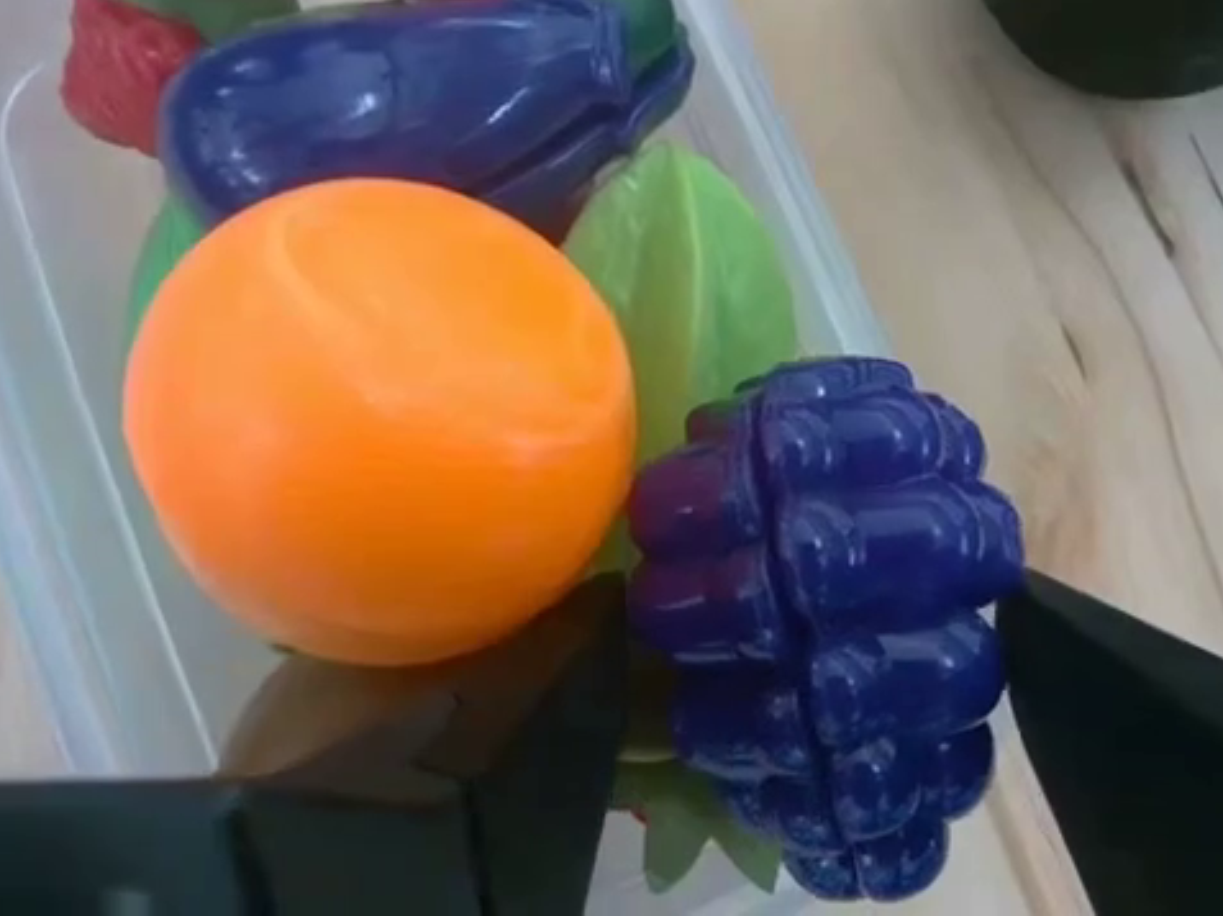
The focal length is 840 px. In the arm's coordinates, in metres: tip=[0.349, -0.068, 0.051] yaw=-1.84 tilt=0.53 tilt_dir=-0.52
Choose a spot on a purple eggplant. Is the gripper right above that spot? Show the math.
Purple eggplant: pixel (426, 96)
Spot straight below the gripper: (816, 602)
Error right in the image ≈ -0.051 m
Error up in the image ≈ 0.062 m
Image right, in the arm's axes = (cos(yaw), sin(yaw)) = (cos(-1.84), sin(-1.84)) = (-0.266, -0.964)
Image up, in the arm's axes = (-sin(yaw), cos(yaw)) = (0.964, -0.266)
Move = error right · image right + error up · image up = -0.051 · (-0.266, -0.964) + 0.062 · (0.964, -0.266) = (0.073, 0.033) m
Goal = tip + move = (0.349, -0.068) + (0.073, 0.033) = (0.422, -0.035) m
Length of the move = √(0.073² + 0.033²) = 0.080 m
Lined up (within 0.02 m)? 0.080 ≥ 0.02, so no
